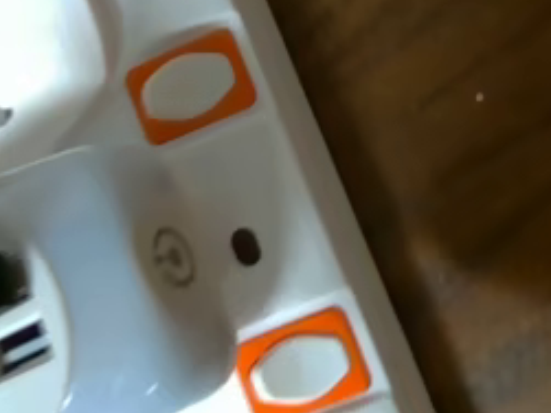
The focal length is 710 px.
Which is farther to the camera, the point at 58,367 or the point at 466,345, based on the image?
the point at 466,345

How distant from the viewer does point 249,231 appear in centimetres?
13.0

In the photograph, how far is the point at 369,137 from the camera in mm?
143

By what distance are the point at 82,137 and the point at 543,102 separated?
8.7 centimetres

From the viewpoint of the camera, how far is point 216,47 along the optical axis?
135 mm

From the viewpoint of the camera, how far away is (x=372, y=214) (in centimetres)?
14.3

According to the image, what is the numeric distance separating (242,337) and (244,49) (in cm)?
5.3

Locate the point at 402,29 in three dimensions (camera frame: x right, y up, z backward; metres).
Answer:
(0.025, 0.034, -0.139)

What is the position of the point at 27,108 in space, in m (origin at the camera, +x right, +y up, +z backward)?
(-0.050, 0.020, -0.145)

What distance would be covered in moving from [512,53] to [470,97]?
1.1 centimetres

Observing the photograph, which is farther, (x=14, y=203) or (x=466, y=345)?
(x=466, y=345)

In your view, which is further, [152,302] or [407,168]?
[407,168]

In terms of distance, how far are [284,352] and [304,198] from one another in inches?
1.09

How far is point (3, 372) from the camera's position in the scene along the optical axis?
11.1 cm

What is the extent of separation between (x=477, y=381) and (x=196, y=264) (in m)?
0.061

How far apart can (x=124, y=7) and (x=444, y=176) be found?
6.9 cm

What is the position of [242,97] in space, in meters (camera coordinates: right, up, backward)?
(-0.006, 0.020, -0.133)

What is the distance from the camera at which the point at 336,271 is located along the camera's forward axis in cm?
12.7

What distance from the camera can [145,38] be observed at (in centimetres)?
13.6

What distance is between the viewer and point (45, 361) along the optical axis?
10.6cm

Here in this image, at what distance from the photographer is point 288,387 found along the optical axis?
0.126 m
